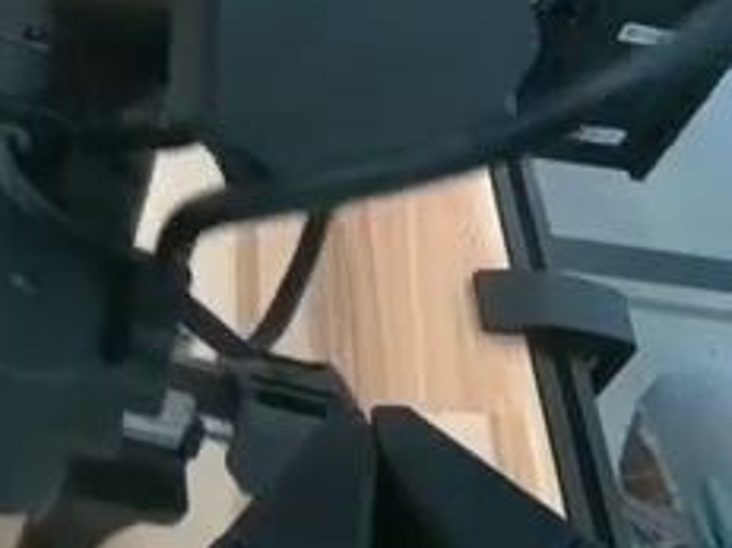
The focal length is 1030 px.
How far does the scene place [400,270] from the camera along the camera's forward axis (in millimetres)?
378

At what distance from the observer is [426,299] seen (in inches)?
14.65

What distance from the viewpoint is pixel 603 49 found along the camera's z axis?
64.3cm

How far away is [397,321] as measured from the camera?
36.2 centimetres

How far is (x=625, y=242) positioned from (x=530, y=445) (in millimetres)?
1435

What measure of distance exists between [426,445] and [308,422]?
137 mm

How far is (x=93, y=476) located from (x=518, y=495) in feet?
0.516

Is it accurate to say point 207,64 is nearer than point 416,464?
No

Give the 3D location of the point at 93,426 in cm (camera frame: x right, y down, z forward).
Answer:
(-4.7, 2.6, 17.3)

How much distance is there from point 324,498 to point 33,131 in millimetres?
121

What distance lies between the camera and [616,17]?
62.7 centimetres

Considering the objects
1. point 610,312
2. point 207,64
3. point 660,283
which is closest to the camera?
point 207,64

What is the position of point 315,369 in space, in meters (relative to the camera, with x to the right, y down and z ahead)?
(-0.013, 0.024, 0.255)

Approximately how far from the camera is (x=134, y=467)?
0.222m

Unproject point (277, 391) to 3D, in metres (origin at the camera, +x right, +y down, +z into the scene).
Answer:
(-0.021, 0.027, 0.232)

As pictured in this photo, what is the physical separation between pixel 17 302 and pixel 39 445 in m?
0.024

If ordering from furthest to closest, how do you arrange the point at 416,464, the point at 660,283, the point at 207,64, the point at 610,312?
the point at 660,283, the point at 610,312, the point at 207,64, the point at 416,464

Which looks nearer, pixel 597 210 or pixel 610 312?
pixel 610 312

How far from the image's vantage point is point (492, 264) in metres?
0.393

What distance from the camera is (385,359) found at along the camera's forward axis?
13.78 inches

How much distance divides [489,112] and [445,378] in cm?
20.0

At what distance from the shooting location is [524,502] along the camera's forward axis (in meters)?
0.082
